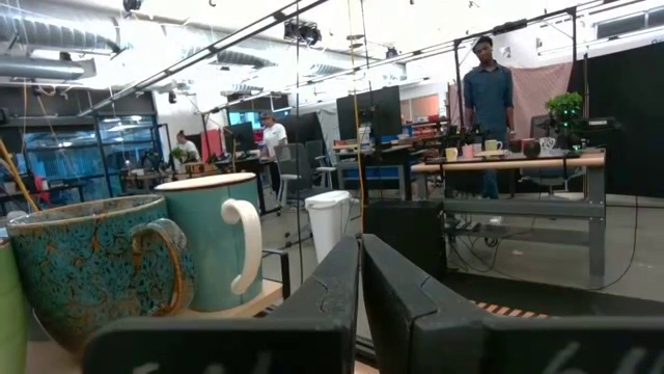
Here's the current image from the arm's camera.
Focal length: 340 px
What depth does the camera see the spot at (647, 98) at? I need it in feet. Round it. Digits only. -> 11
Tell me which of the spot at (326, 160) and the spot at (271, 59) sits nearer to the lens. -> spot at (326, 160)
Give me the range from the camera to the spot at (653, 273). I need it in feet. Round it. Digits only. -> 7
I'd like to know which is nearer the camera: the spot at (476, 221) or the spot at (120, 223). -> spot at (120, 223)
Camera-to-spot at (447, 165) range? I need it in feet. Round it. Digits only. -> 9
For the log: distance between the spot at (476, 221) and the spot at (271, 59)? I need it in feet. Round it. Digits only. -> 13
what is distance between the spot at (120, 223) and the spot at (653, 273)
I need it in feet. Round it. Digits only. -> 10
